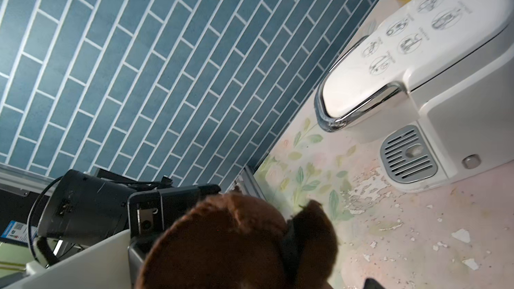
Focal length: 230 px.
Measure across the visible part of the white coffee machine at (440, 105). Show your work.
True span ≈ 24.5 cm
Edge pixels: (400, 7), (470, 176)
Span in pixels = √((470 - 400)² + (176 - 7)²) = 183 px
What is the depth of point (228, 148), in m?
0.768
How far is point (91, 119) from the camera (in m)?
0.602
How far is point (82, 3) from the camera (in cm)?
48.9
